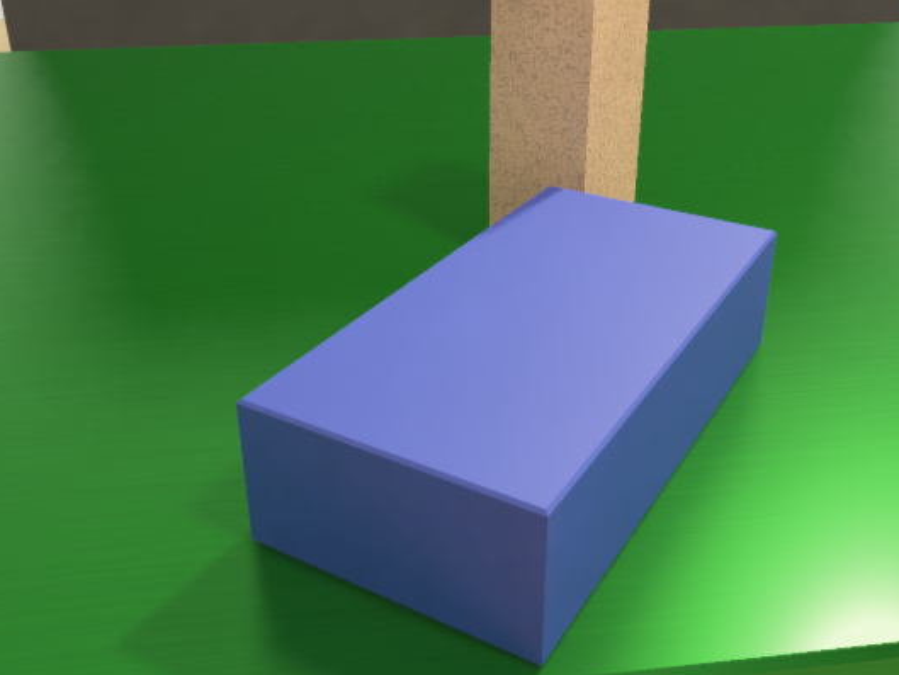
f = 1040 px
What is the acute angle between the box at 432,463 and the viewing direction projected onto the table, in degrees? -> 32°.
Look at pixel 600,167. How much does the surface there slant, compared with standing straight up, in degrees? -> 0°.
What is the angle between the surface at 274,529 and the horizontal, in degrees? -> 90°.
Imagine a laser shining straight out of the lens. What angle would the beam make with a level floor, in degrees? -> 29°.
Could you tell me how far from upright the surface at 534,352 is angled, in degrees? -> 90°.
